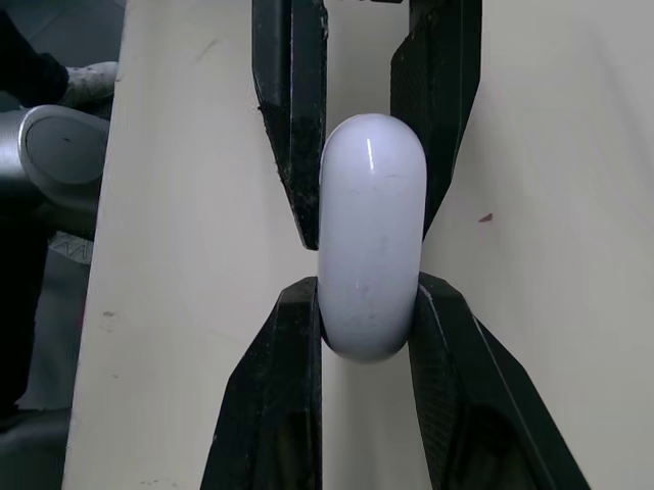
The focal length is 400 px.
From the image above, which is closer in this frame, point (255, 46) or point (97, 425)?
point (255, 46)

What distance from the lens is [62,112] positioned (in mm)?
304

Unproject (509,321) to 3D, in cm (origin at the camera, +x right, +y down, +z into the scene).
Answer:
(7.0, 2.9, 15.5)

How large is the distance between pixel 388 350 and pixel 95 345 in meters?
0.123

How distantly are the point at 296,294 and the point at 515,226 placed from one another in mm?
123

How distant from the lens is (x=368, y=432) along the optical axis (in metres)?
0.138

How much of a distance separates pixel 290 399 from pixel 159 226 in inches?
4.88

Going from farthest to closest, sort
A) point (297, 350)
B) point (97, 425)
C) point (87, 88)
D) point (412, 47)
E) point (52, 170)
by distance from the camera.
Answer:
point (87, 88) > point (52, 170) > point (97, 425) > point (412, 47) > point (297, 350)

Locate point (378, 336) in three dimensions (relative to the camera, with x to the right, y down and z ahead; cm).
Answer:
(0.9, 1.7, 7.7)

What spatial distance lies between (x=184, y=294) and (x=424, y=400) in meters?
0.111

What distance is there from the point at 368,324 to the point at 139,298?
0.113 meters

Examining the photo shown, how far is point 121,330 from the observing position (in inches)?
5.94

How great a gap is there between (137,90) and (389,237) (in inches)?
6.33

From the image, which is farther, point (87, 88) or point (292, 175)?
point (87, 88)

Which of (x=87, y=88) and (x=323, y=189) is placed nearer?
(x=323, y=189)

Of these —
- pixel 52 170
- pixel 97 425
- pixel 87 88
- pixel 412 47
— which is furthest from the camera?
pixel 87 88

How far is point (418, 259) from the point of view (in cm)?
8.0

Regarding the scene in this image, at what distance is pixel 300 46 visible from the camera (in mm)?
81

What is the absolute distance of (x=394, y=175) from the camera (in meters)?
0.073

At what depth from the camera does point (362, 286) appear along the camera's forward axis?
0.073m

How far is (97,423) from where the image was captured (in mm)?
142

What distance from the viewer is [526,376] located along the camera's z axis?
6.4 centimetres

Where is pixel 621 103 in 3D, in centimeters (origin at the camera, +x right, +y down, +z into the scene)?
(13.9, -6.8, 18.7)
